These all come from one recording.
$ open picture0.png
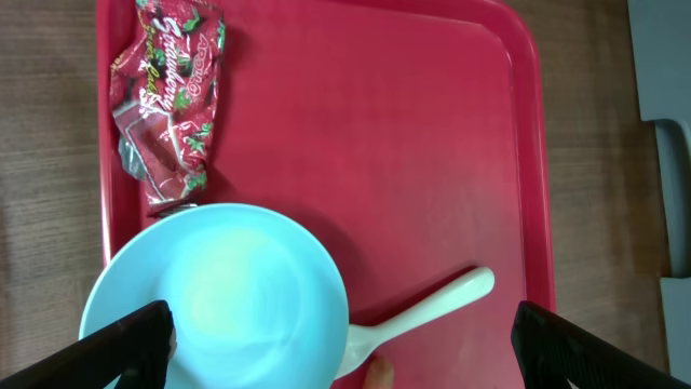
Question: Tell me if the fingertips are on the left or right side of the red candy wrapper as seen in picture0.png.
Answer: Right

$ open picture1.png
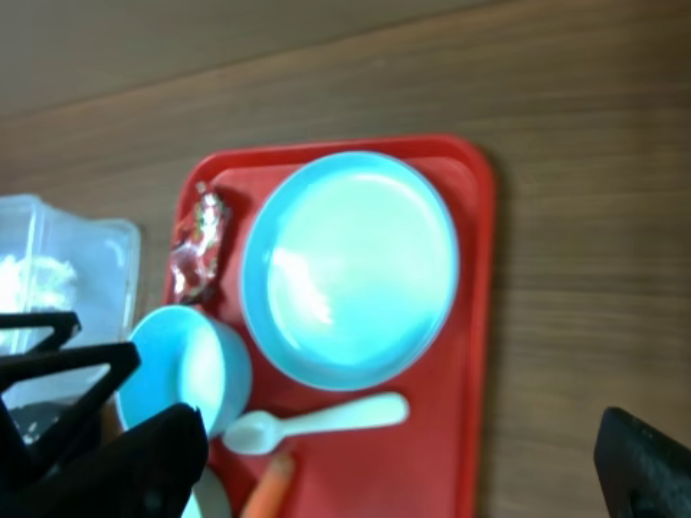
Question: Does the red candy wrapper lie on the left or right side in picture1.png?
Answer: Left

